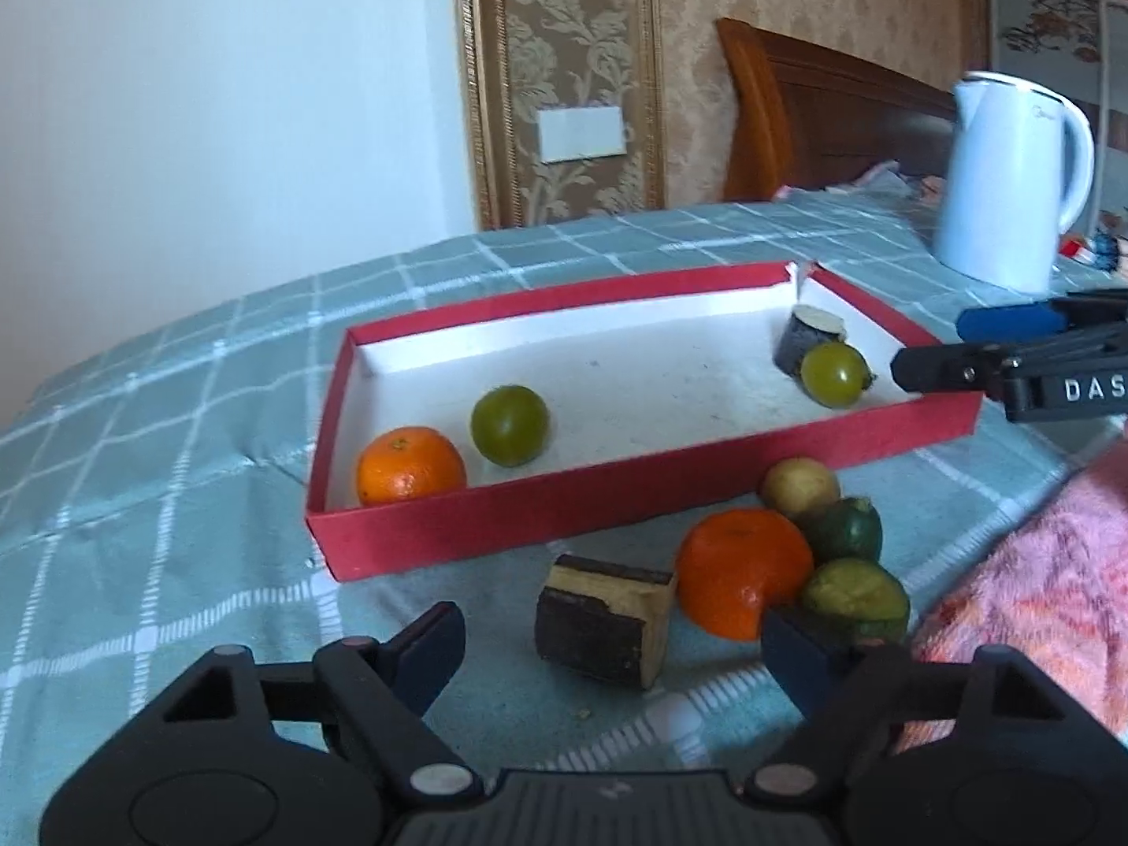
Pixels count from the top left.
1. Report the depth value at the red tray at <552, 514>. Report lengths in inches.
8 inches.
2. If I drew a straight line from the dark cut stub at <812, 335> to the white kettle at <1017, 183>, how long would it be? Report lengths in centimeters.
40 centimeters.
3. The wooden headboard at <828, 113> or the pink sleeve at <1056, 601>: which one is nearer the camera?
The pink sleeve.
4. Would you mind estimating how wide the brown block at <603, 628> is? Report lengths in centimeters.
4 centimeters.
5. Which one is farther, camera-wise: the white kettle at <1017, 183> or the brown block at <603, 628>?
The white kettle.
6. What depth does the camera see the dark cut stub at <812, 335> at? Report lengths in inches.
12 inches.
